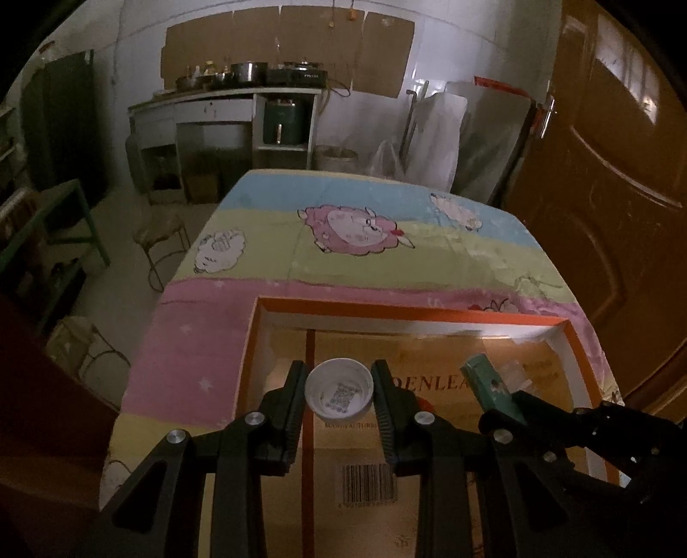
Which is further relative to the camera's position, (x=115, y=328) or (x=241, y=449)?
(x=115, y=328)

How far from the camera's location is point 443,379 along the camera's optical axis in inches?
7.02

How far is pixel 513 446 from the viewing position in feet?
0.19

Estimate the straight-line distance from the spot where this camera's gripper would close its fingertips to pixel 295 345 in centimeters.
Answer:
6.1

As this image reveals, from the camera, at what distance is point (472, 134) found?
3.918ft

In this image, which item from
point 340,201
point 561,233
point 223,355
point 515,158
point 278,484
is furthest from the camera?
point 515,158

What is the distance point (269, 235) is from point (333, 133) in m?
1.69

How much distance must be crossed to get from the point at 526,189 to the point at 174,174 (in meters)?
1.95

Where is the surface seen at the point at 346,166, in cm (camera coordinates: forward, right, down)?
(143.1, 3.5, -79.5)

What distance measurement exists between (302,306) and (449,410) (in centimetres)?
12.5

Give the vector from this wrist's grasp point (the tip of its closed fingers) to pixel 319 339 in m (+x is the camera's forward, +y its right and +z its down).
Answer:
(0.058, -0.015, -0.006)

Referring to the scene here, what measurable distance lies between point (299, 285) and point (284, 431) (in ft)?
0.53

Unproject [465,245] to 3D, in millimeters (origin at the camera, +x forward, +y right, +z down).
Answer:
(314, 164, -72)

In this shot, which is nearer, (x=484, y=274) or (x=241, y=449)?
(x=241, y=449)

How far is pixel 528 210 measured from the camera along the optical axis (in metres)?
0.73

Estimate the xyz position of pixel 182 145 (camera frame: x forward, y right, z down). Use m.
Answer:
(1.211, -0.982, -0.963)

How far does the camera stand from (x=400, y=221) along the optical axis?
326 millimetres

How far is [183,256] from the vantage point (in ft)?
3.72

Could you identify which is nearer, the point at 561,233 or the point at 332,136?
the point at 561,233

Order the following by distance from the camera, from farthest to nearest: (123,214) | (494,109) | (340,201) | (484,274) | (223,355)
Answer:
(123,214)
(494,109)
(340,201)
(484,274)
(223,355)

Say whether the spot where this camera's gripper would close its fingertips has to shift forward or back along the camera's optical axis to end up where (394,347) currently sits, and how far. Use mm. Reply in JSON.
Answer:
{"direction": "forward", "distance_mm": 61}

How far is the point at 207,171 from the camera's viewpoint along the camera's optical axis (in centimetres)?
138.8

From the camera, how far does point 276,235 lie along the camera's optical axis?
273 millimetres

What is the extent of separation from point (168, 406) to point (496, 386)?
0.664ft

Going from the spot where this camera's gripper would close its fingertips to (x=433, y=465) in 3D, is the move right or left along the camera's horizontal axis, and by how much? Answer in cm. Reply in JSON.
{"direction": "right", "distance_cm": 2.5}

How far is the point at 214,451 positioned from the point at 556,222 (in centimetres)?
92.6

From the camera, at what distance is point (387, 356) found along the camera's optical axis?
0.611ft
